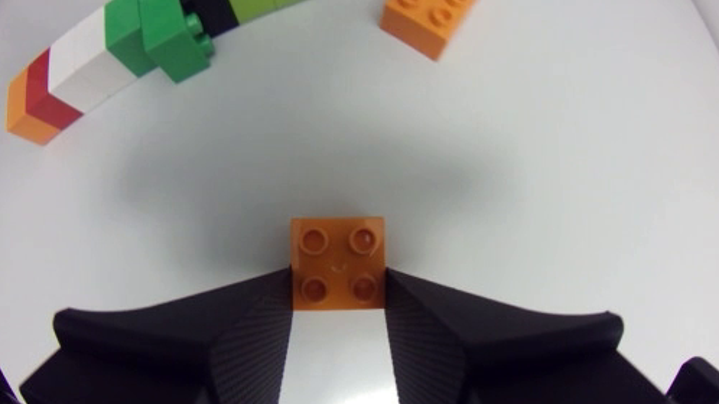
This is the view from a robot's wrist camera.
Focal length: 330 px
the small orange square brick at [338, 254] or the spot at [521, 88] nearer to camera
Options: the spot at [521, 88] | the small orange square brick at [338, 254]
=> the small orange square brick at [338, 254]
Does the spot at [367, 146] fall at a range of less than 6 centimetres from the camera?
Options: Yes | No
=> No
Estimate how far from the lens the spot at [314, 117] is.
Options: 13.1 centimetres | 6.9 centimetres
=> 13.1 centimetres
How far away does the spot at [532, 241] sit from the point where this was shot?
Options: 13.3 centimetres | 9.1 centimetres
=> 13.3 centimetres
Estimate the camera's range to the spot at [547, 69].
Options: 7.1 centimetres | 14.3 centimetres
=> 14.3 centimetres
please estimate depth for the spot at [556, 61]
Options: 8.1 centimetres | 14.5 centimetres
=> 14.5 centimetres
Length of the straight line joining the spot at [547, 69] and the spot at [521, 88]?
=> 2.5 centimetres.
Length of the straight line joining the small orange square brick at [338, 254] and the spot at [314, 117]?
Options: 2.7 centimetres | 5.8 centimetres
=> 5.8 centimetres
